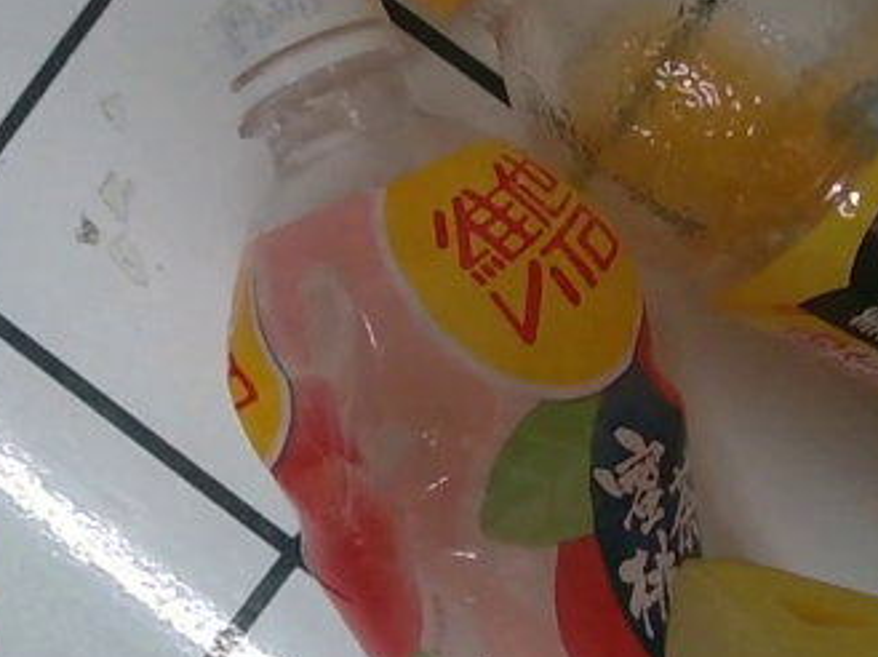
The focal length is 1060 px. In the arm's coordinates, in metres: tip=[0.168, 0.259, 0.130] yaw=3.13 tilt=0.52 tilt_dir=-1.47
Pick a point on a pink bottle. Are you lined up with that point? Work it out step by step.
Pink bottle: at (463, 468)
Where the gripper would land: (348, 490)
Offset right in the image ≈ 0.016 m
Offset up in the image ≈ 0.004 m
Image right, in the arm's axes = (cos(yaw), sin(yaw)) = (cos(3.13), sin(3.13)) = (-1.000, 0.012)
Image up, in the arm's axes = (-sin(yaw), cos(yaw)) = (-0.012, -1.000)
Move = offset right · image right + offset up · image up = 0.016 · (-1.000, 0.012) + 0.004 · (-0.012, -1.000) = (-0.016, -0.004) m
Goal = tip + move = (0.168, 0.259) + (-0.016, -0.004) = (0.152, 0.255) m
Length of the move = √((-0.016)² + (-0.004)²) = 0.016 m
Lined up (within 0.02 m)? 0.016 < 0.02, so yes
